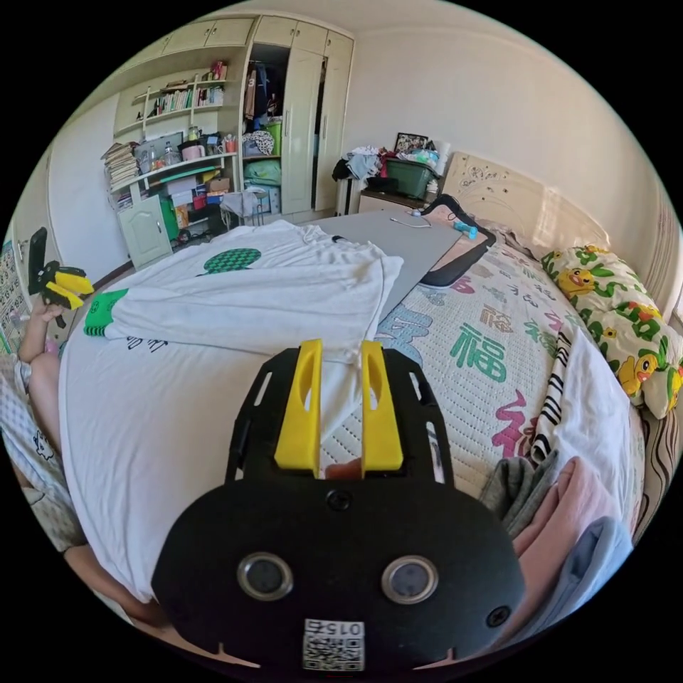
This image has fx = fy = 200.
1. Locate the bed with one point.
(498,356)
2. How far into the scene is the spot at pixel (183,405), counting from the camera? In centimeters, please. Just the number.
16.1
